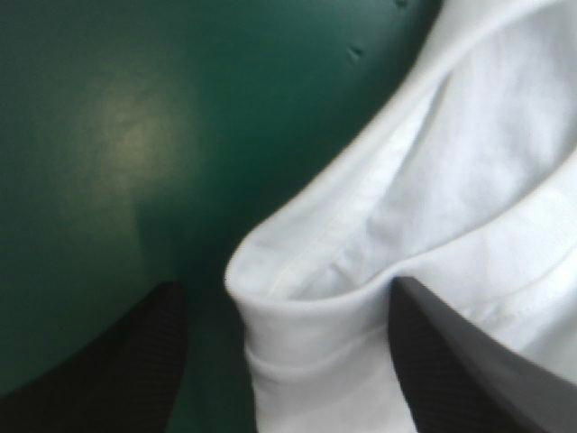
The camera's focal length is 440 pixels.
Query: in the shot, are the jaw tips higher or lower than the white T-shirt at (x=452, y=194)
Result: Lower
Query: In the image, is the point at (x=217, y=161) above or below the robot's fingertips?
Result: Above
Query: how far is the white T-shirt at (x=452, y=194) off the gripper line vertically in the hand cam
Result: Up 1.3 inches
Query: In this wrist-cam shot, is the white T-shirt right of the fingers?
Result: Yes
